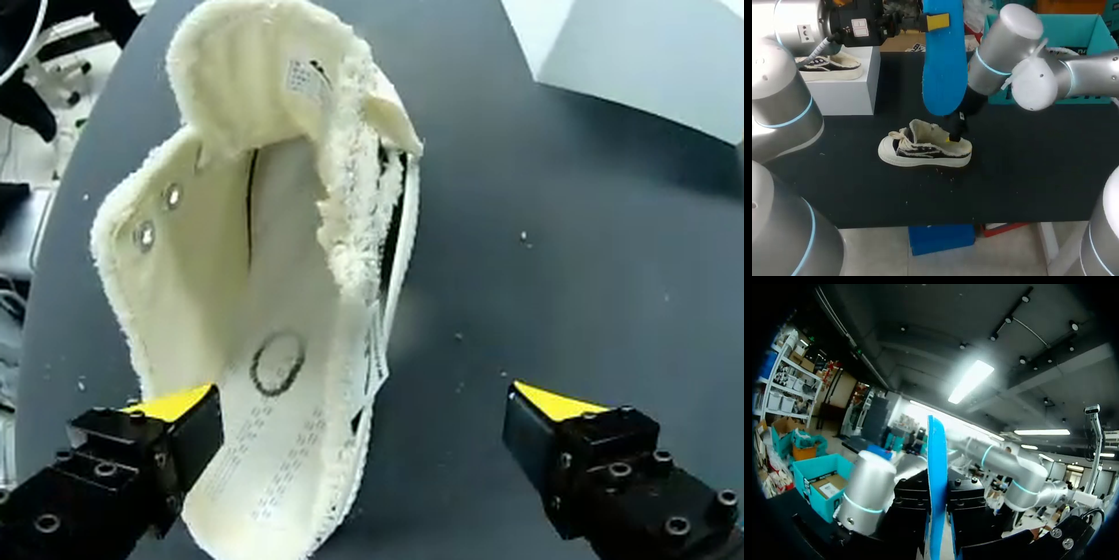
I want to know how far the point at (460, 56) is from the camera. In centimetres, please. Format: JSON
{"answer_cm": 26.0}
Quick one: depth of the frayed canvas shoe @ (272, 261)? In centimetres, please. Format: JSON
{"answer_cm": 18.6}
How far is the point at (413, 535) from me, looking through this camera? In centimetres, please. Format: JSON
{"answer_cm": 16.1}
